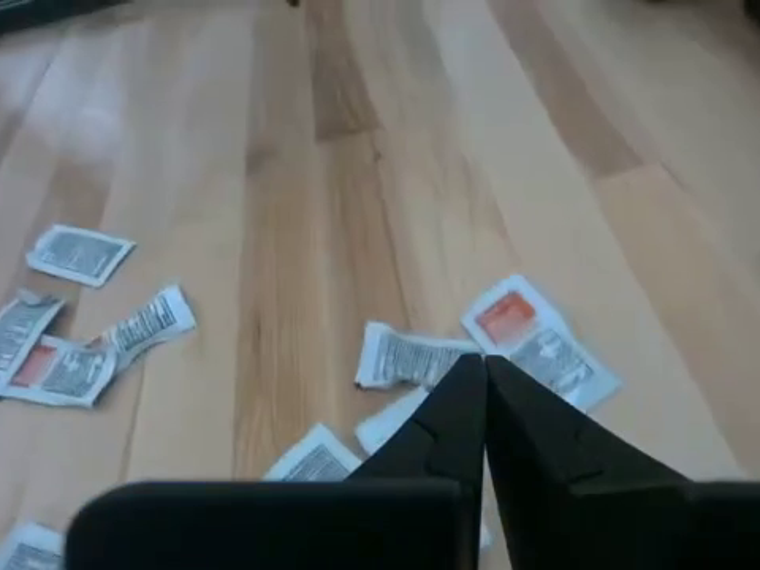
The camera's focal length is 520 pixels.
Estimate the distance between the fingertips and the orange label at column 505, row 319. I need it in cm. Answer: 10.4
